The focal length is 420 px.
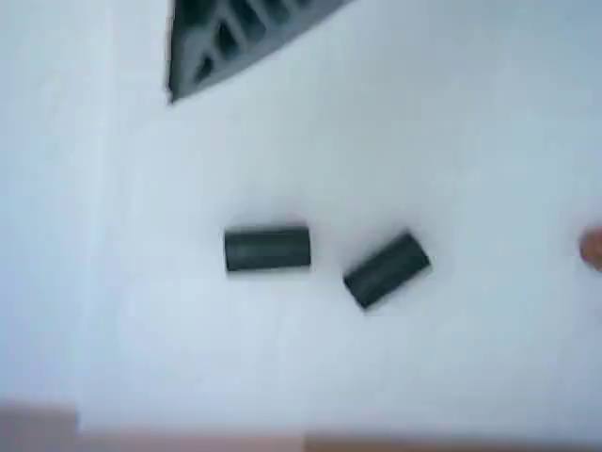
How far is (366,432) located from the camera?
299 mm

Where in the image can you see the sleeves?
(268, 249)

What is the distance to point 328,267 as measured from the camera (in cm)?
35.2

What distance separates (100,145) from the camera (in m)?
0.351

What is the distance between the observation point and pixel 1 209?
1.137 feet

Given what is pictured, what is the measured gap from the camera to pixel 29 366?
32.1cm

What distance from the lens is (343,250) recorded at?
0.351 metres
